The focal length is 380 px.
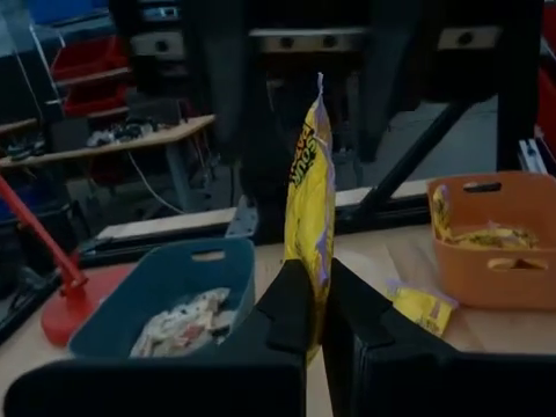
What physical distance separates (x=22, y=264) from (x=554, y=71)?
2.863 metres

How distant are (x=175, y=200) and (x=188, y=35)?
10.128ft

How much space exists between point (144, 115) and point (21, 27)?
1895mm

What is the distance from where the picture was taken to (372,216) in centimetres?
59.1

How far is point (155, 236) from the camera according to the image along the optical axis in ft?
2.209

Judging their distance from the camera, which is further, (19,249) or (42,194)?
(42,194)

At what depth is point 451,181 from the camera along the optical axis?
0.526m

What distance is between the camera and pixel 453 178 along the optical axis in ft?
1.722

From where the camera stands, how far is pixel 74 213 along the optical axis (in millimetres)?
2274

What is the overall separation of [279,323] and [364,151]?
0.076m

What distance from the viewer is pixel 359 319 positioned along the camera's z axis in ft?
0.226

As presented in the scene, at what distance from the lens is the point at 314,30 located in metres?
0.168

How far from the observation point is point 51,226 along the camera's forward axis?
2175mm

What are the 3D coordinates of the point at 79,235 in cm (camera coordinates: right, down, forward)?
(-121.7, 16.7, 225.6)

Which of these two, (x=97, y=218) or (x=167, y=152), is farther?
(x=97, y=218)

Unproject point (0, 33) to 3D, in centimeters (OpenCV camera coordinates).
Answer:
(-279.2, -176.7, 368.0)

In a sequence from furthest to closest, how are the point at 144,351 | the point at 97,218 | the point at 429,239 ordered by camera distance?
the point at 97,218 → the point at 429,239 → the point at 144,351
